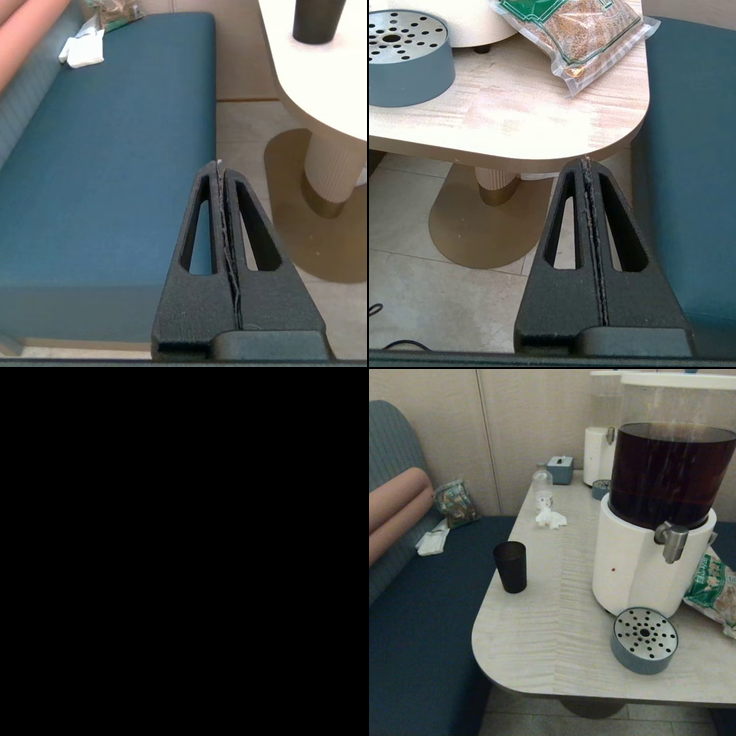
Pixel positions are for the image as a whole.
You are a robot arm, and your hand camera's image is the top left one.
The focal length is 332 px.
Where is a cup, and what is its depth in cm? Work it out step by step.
Pixel: (316, 20)
Opposite edges: (294, 22), (338, 22)
Apparent size = 338 - 294 = 44 px
Physical size ≈ 6.1 cm
Distance from the camera = focal length · physical size / apparent size = 332 · 6.1 / 44 = 46.0 cm
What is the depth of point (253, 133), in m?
1.462
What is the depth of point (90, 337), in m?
0.711
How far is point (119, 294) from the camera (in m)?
0.525
